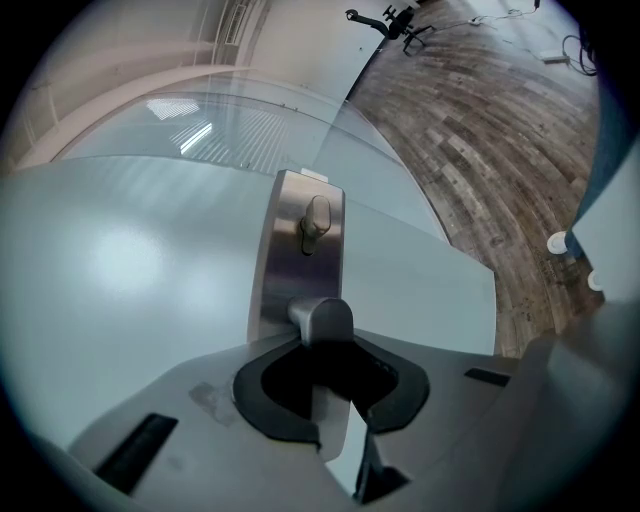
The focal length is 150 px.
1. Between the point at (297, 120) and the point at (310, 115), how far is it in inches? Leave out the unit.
8.8
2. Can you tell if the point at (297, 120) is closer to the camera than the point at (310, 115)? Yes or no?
Yes.
